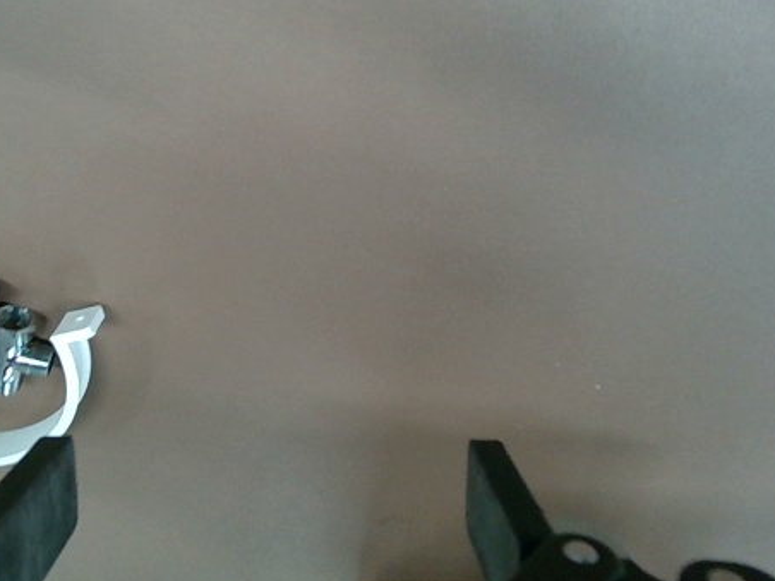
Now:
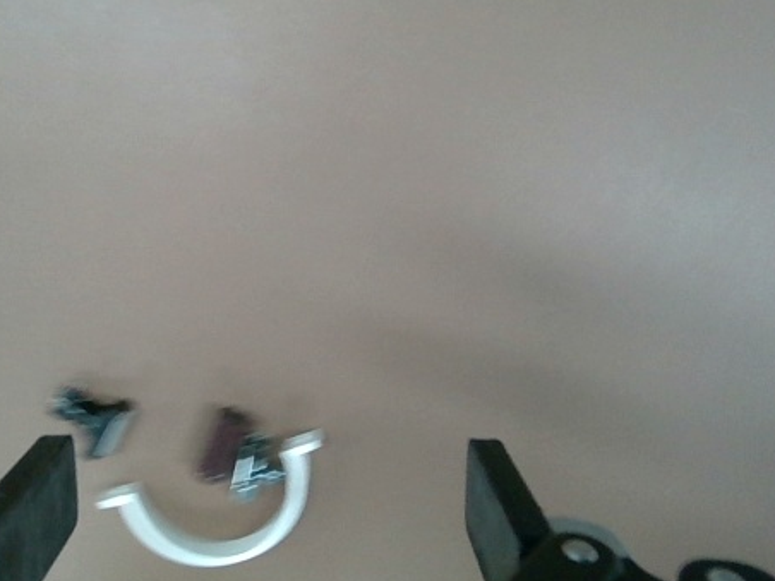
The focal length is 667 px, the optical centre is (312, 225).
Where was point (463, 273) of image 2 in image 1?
[329, 87]
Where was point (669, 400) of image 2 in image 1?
[615, 292]
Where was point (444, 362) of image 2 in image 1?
[293, 223]
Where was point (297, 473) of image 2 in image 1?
[76, 364]
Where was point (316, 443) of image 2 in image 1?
[99, 324]
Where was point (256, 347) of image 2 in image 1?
out of view
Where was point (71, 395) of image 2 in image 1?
out of view
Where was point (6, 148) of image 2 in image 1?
out of view
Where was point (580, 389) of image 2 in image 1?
[491, 272]
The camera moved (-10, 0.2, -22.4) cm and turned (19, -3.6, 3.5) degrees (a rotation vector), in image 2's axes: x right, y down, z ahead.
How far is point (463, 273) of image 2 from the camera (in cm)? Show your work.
In image 1: (329, 87)
Lens distortion: small
Corrected for the turn = (329, 87) rotated by (-19, 3.6, -3.5) degrees = (369, 308)
Disparity in x = 369 - 463 = -94 px
Pixels from centre = 369 - 312 = 57 px
Depth = (focal length * move right - pixels from centre * move ahead) / disparity = (667 * (-10) - 57 * (-22.4)) / (-94) = (-6670 - (-1276.8)) / (-94) = -5393.2 / (-94) = 57.4 cm
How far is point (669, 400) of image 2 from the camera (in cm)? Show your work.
In image 1: (615, 292)
Lens distortion: small
Corrected for the turn = (615, 292) rotated by (-19, 3.6, -3.5) degrees = (710, 515)
Disparity in y = 515 - 400 = 115 px
Pixels from centre = 515 - 225 = 290 px
Depth = (focal length * move down - pixels from centre * move ahead) / disparity = (667 * 0.2 - 290 * (-22.4)) / 115 = (133.4 - (-6496)) / 115 = 6629.4 / 115 = 57.6 cm
